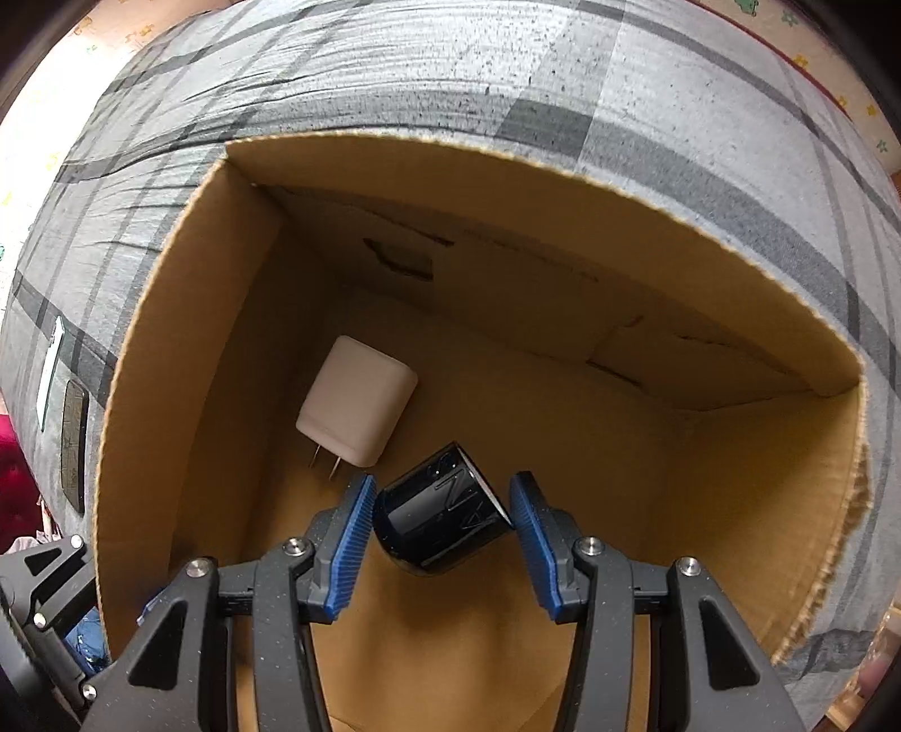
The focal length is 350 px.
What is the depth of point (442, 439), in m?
0.168
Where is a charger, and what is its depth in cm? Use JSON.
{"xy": [358, 403], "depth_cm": 14.9}
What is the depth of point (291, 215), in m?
0.115
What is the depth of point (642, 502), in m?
0.149
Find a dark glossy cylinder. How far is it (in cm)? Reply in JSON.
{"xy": [434, 518], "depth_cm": 10.1}
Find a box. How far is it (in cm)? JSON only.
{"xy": [169, 349], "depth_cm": 9.2}
